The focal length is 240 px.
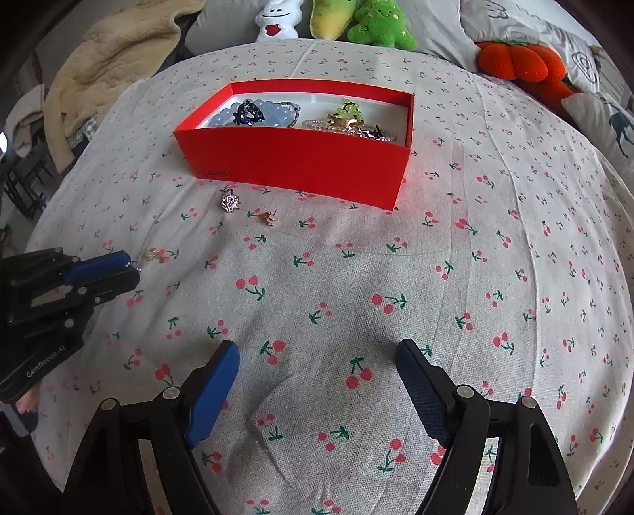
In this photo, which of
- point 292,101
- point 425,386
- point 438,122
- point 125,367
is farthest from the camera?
point 438,122

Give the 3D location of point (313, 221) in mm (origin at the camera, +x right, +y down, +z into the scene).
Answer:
(-3, -38, 158)

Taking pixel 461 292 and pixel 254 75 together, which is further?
pixel 254 75

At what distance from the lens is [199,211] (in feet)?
0.556

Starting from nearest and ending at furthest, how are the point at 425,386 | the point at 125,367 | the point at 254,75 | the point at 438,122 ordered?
the point at 425,386, the point at 125,367, the point at 438,122, the point at 254,75

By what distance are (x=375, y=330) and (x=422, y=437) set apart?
0.062 meters

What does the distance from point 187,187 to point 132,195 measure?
0.069m

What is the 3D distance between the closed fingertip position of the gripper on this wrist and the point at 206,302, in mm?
72

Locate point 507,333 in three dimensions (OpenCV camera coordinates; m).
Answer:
(0.116, 0.034, 0.114)

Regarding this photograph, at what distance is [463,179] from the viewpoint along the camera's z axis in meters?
0.176

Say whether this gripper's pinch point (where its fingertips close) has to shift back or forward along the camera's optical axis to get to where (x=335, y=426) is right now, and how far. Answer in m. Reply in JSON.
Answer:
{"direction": "back", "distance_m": 0.032}

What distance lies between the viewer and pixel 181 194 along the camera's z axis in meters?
0.178

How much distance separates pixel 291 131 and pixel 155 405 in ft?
0.498

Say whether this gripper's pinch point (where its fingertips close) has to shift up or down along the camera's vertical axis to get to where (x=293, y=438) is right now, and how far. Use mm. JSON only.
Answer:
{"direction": "down", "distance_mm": 37}

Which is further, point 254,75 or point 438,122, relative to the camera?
point 254,75

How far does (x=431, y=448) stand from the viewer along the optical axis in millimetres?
88

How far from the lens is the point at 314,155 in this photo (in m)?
0.141

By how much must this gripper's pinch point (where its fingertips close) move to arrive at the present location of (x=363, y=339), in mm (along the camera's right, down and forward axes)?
(22, -5, -8)

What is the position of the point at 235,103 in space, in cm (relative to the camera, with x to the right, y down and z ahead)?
(-7.6, -16.1, 17.1)

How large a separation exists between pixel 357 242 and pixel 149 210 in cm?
17.7

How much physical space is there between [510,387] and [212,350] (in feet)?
0.569

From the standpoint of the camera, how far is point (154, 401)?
0.202ft

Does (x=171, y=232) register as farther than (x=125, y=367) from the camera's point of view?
Yes

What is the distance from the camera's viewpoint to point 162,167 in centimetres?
19.4

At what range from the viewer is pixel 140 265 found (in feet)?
0.486

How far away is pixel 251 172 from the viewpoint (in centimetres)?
17.0

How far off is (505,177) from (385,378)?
224mm
